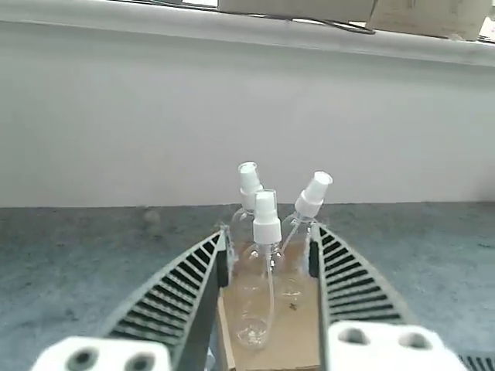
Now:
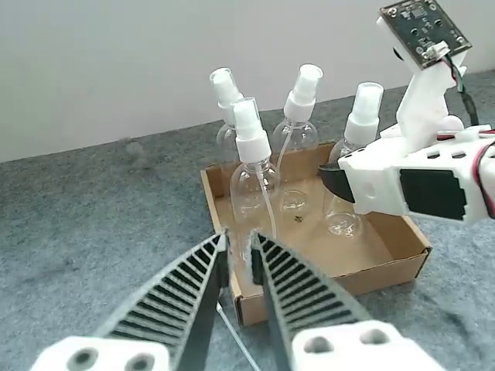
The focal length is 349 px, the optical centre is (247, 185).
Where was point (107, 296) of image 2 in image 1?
hidden
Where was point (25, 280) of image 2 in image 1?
[25, 322]
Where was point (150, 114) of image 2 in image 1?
[171, 189]
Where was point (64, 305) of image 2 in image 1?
hidden
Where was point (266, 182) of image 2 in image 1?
[272, 264]
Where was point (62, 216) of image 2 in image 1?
[72, 266]
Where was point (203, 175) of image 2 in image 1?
hidden
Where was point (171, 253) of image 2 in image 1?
hidden
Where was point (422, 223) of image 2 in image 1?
hidden
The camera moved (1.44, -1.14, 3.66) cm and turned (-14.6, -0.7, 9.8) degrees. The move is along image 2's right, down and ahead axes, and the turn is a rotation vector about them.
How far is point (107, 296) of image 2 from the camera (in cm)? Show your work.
In image 1: hidden, so can't triangulate
Depth: about 29.1 cm
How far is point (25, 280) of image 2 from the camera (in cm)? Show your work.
In image 1: (25, 322)
Lens distortion: small
Corrected for the turn = (25, 322) rotated by (14.6, 0.7, -9.8) degrees = (64, 258)
Parallax in x = 64 - 25 = 39 px
Pixels from centre = 64 - 247 = -183 px
Depth = (focal length * move right - pixels from centre * move ahead) / parallax = (349 * 1.44 - (-183) * 3.66) / 39 = (502.56 - (-669.78)) / 39 = 1172.34 / 39 = 30.1 cm
